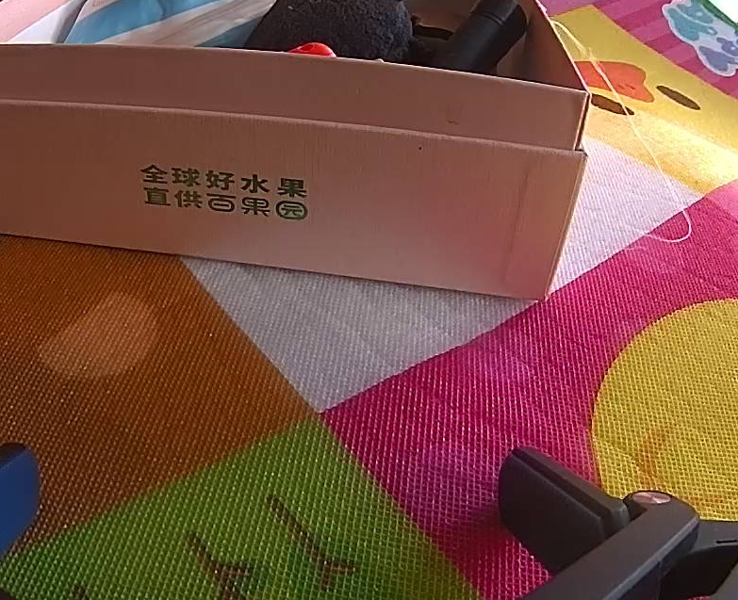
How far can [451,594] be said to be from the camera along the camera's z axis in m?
0.134

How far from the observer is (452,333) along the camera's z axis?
197 millimetres

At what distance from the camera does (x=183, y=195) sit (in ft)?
0.645

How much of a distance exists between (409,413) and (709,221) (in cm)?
16.0

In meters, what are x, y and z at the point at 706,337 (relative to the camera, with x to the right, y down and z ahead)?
(0.107, 0.012, 0.203)

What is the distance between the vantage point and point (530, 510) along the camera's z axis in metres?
0.123

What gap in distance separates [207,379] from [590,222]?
14.9 cm

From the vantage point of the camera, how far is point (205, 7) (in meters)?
0.243

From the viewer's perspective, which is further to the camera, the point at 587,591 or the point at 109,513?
the point at 109,513

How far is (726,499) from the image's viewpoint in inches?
6.21

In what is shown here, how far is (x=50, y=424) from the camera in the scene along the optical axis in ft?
0.515

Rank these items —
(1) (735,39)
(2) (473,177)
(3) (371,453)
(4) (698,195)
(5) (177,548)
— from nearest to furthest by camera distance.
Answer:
(5) (177,548)
(3) (371,453)
(2) (473,177)
(4) (698,195)
(1) (735,39)

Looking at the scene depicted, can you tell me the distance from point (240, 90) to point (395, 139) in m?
0.043

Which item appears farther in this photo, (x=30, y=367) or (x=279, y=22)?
(x=279, y=22)

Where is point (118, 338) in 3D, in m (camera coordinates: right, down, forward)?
(-0.068, 0.011, 0.182)

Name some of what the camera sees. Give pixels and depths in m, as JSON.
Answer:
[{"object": "blue-and-white packet", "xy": [172, 4], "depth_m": 0.242}, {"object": "black plush", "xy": [341, 4], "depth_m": 0.245}, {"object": "black cylinder", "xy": [489, 26], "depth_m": 0.249}]

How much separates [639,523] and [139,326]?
145mm

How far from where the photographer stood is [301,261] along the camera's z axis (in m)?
0.208
